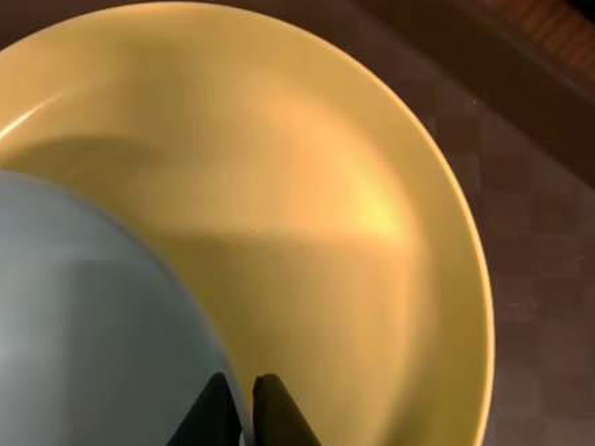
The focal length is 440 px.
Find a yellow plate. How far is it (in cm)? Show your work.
Position in the image: (184, 108)
Endpoints: (1, 52), (492, 356)
Apparent size = sqrt((492 - 1)^2 + (356 - 52)^2) = 577 px
Real size: about 17.6 cm
Distance = focal length * real size / apparent size = 440 * 17.6 / 577 = 13.4 cm
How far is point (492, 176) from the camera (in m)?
0.133
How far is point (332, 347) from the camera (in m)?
0.129
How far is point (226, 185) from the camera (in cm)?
14.4
